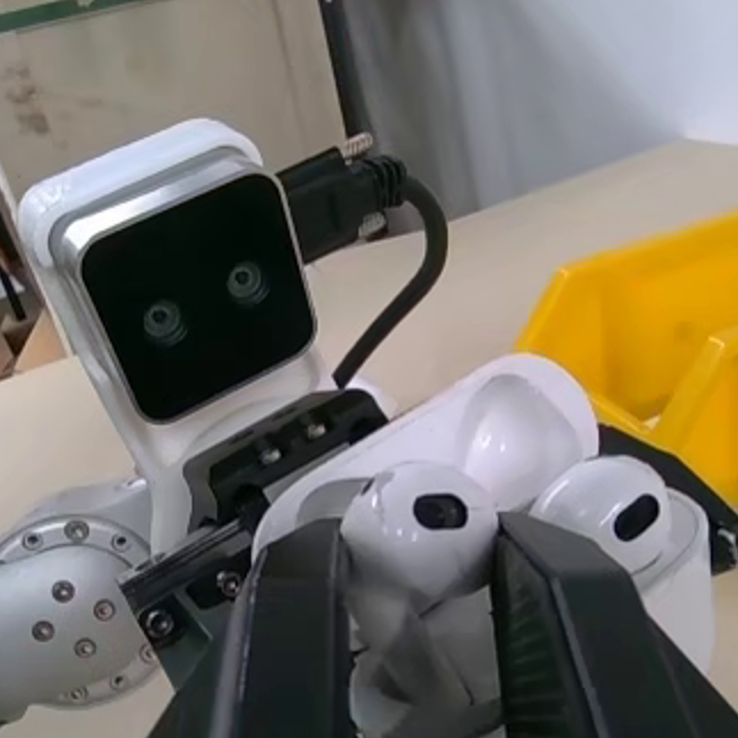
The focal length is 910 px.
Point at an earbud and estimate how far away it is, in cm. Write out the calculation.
Location: (606, 499)
Edge pixels: (566, 475), (670, 536)
Span in the image = √((670 - 566)² + (536 - 475)²) = 121 px
Real span ≈ 1.6 cm
Distance from the camera = focal length · real span / span in the image = 910 · 1.6 / 121 = 12.0 cm
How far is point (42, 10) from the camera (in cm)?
91.1
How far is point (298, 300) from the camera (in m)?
0.181
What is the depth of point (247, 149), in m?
0.172
